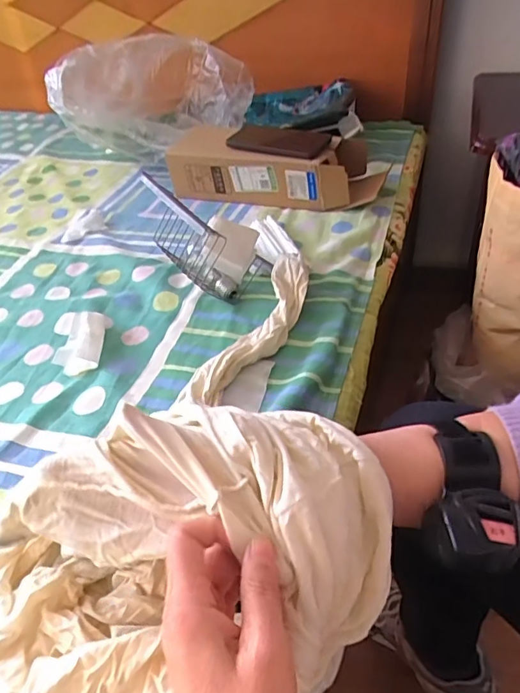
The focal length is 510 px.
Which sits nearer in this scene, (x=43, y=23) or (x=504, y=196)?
(x=504, y=196)

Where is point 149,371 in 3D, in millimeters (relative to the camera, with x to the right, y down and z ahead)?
(-127, 29, 587)

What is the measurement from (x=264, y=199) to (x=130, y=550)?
0.672 meters

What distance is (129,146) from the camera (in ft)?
3.087

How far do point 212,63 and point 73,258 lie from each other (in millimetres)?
440

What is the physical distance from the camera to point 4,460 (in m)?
0.501

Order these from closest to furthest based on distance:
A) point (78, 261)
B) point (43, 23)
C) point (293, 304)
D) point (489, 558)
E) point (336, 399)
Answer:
1. point (489, 558)
2. point (336, 399)
3. point (293, 304)
4. point (78, 261)
5. point (43, 23)

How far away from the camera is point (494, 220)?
2.207 ft

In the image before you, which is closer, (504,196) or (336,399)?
(336,399)

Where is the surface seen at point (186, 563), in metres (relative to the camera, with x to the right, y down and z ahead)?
(-0.037, 0.110, 0.259)

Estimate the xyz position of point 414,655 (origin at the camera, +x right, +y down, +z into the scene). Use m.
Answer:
(0.201, 0.400, 0.662)

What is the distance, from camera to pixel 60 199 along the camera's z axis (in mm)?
975

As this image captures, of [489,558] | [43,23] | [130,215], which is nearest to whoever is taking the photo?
[489,558]

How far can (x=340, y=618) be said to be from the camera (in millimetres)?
318

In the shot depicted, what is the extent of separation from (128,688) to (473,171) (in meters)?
1.173

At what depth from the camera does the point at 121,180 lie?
39.77 inches

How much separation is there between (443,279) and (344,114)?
0.668m

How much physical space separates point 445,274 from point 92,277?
3.253 feet

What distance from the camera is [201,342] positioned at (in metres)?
0.612

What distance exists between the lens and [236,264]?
65.2 cm

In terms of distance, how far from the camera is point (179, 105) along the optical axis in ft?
3.179

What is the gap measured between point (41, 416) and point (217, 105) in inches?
26.19

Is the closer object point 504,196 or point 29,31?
point 504,196
